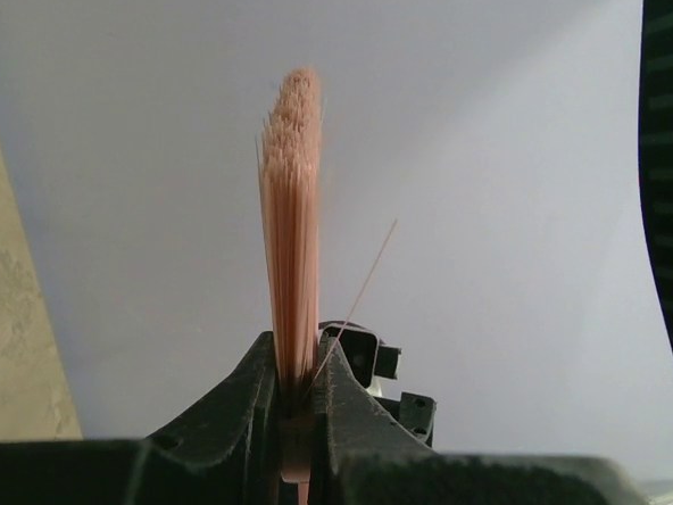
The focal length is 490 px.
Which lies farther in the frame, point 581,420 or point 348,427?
point 581,420

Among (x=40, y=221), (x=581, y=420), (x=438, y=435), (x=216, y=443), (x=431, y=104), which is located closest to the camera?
(x=216, y=443)

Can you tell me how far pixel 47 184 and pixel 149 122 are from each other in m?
0.148

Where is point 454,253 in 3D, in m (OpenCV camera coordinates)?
(0.172, 0.001, 0.720)

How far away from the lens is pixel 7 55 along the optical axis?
1.883 feet

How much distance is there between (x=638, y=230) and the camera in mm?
786

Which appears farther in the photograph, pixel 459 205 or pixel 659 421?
pixel 659 421

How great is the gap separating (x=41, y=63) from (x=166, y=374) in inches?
16.59

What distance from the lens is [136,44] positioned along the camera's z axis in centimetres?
60.2

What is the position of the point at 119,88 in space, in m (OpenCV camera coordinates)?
(-0.270, -0.204, 0.604)

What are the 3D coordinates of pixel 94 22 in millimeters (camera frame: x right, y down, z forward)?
(-295, -280, 590)

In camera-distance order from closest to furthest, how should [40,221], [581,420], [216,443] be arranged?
1. [216,443]
2. [40,221]
3. [581,420]

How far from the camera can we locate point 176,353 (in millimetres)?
655

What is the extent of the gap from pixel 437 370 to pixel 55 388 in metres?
0.520

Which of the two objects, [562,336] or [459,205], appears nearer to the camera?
[459,205]

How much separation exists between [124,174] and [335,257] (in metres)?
0.297

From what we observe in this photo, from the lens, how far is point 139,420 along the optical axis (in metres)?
0.655

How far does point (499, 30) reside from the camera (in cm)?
69.5

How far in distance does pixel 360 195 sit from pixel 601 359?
19.28 inches

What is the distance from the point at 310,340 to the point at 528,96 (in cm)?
70.6

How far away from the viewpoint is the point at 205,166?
63.4 cm

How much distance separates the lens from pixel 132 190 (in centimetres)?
62.0

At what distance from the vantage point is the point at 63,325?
620 mm
